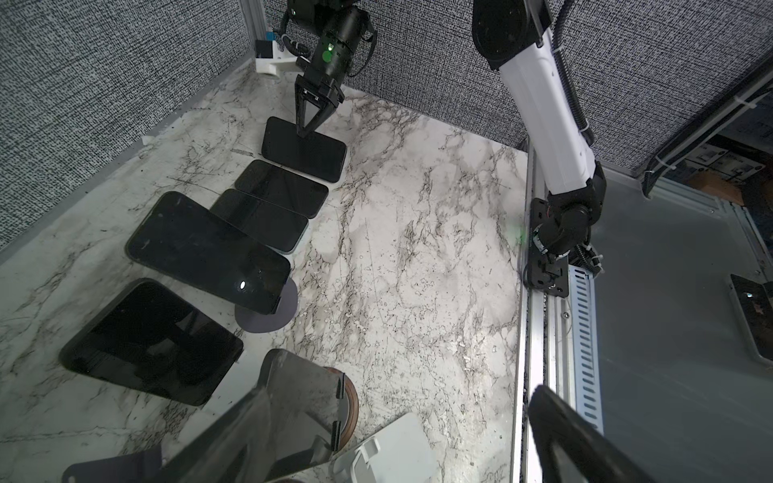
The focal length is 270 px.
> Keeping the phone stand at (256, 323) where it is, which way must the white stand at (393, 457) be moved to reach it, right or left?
left
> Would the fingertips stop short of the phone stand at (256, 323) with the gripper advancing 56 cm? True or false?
false
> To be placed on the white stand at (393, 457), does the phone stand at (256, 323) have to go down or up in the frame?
down
